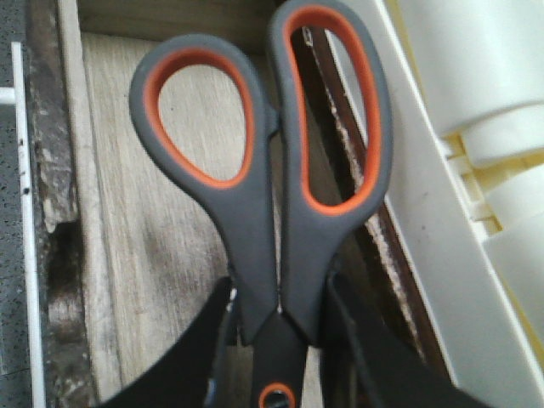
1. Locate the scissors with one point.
(x=264, y=170)
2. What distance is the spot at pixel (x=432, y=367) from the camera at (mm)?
134
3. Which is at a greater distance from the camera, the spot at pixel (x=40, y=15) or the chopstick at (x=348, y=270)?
Not in frame
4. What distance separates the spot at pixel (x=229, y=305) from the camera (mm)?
94
